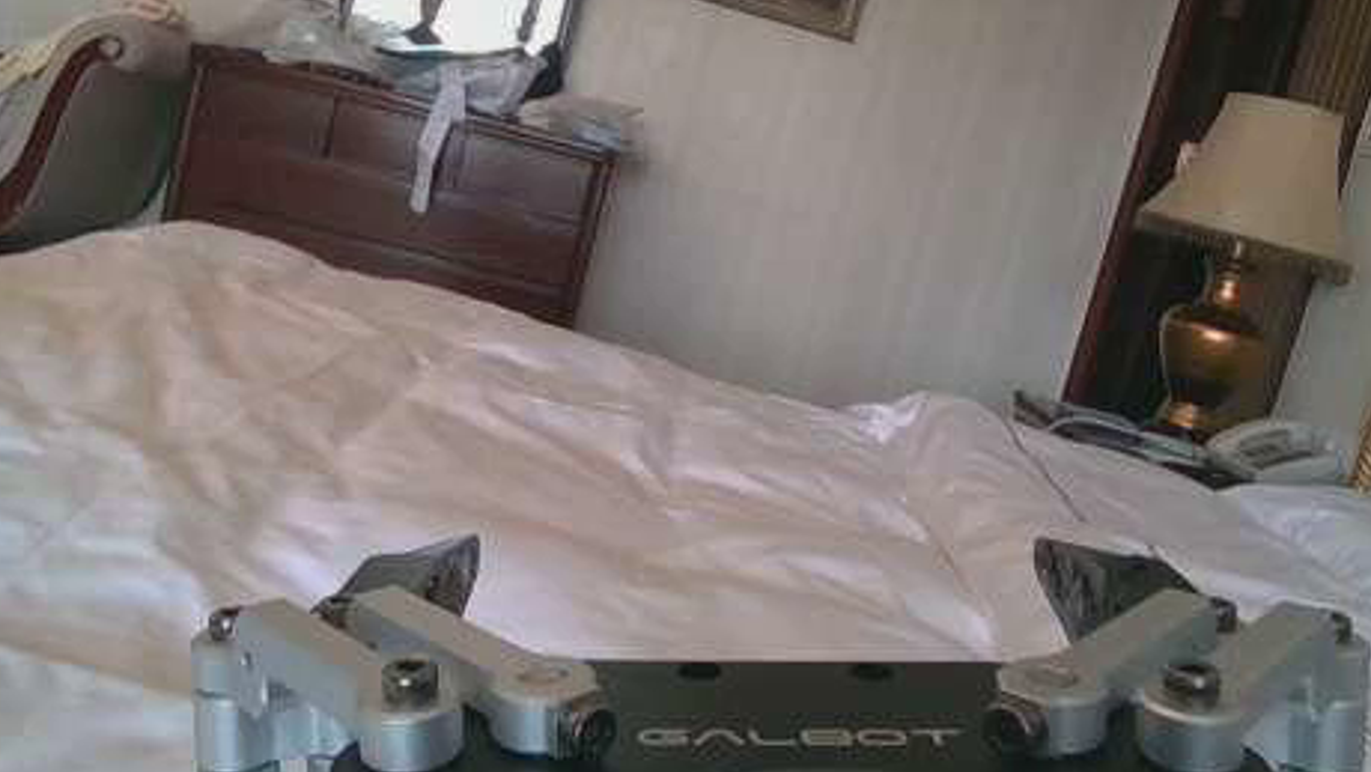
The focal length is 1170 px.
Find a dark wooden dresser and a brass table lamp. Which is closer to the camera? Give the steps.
Dark wooden dresser: at (302, 156), depth ≈ 317.9 cm
Brass table lamp: at (1256, 195), depth ≈ 230.9 cm
Compare the depths: 230.9 < 317.9
Closer: brass table lamp
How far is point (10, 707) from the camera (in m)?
0.511
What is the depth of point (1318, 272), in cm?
236.0
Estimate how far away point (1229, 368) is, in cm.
241.9
